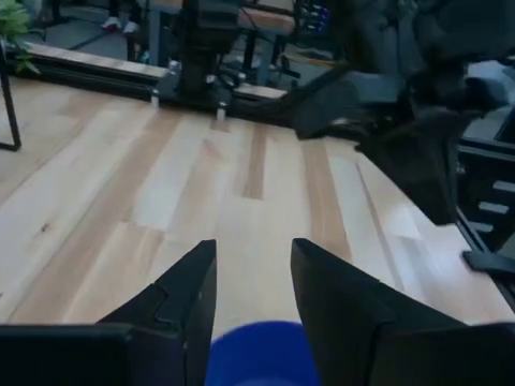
Question: how much distance between gripper fingers and the blue bowl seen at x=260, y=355
Measure in centimeters.
Answer: 13.7 centimetres

